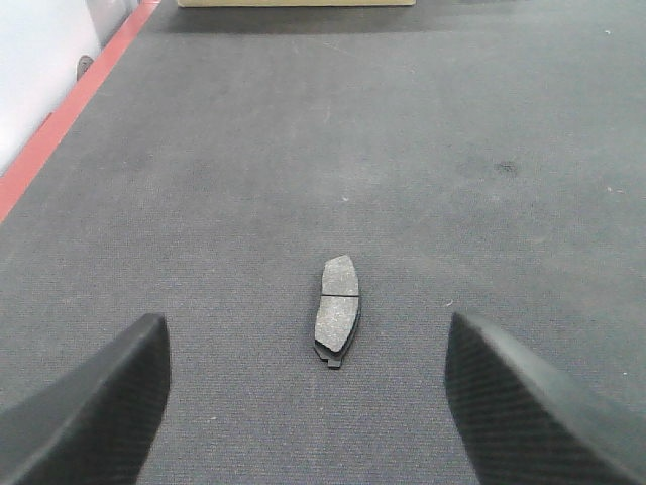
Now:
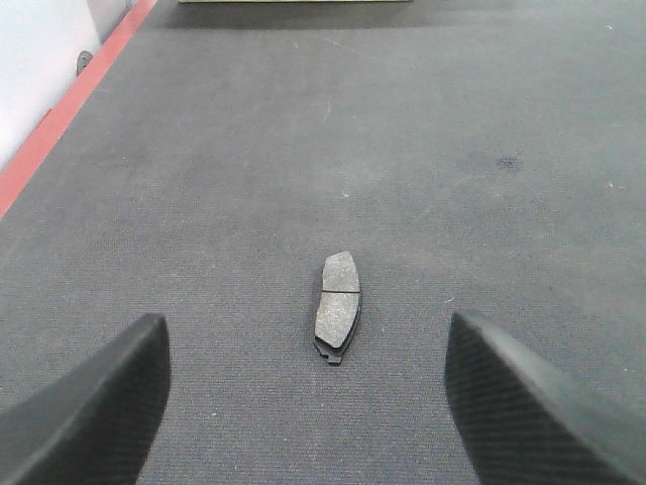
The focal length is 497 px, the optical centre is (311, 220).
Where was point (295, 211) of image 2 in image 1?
[294, 215]
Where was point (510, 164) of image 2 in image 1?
[509, 168]
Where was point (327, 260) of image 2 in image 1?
[327, 264]
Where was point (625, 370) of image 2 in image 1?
[624, 374]
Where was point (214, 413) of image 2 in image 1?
[214, 417]
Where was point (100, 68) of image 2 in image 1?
[100, 72]
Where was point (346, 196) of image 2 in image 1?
[346, 200]
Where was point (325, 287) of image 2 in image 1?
[325, 291]
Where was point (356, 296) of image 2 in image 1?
[356, 300]
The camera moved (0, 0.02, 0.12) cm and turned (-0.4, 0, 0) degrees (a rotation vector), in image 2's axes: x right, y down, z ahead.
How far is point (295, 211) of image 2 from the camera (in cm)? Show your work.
Same point in image 1: (294, 215)
Lens distortion: small
With the camera's turn undone = (294, 215) rotated by (0.4, 0, 0) degrees = (294, 212)
Parallax in x = 294 - 295 = -1 px, too small to triangulate
Depth ~ 52.2 cm
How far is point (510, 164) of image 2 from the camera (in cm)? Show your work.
Same point in image 1: (509, 168)
Lens distortion: small
With the camera's turn undone = (509, 168) rotated by (0.4, 0, 0) degrees = (509, 164)
Parallax in x = 509 - 510 = -1 px, too small to triangulate
Depth ~ 56.2 cm
